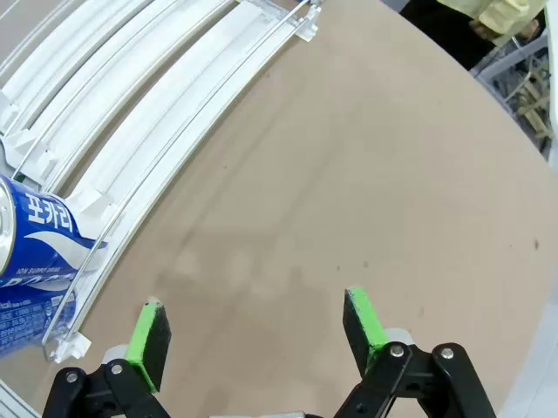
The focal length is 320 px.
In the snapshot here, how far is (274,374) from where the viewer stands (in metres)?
0.243

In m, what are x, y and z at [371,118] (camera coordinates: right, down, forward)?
(0.091, -0.095, 0.296)

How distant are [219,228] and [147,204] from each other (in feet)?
0.197

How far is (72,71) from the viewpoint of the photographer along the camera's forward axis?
0.230 meters

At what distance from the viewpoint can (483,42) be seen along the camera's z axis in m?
0.714

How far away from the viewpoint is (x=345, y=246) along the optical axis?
0.890ft

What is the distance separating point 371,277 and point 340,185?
0.284ft

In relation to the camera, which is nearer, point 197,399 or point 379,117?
point 197,399

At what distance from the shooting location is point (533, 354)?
32.0 cm

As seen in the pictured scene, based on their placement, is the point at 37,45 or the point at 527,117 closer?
the point at 37,45

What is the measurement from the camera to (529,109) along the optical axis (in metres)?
1.665

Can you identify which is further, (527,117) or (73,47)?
(527,117)

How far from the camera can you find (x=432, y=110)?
31.9 centimetres

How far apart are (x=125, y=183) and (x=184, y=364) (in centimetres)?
15.2

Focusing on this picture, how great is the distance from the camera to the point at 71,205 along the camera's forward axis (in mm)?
176

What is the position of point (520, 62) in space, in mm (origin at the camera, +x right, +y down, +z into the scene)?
(1839, -1174, 1726)

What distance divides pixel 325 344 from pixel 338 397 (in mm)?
56
